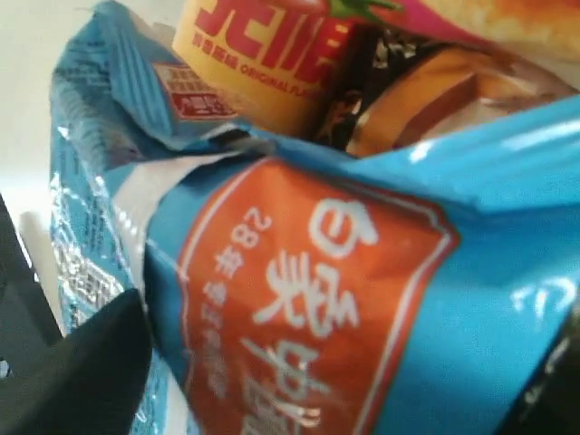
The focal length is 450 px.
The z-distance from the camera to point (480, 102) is 11.8 centimetres.
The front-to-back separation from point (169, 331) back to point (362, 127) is 4.5 centimetres.
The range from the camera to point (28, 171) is 50.1 centimetres.
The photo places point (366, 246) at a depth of 7.2 centimetres.
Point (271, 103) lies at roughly 15.5 centimetres from the camera.
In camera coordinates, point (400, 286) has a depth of 6.7 centimetres.
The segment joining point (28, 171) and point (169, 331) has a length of 49.3 centimetres.
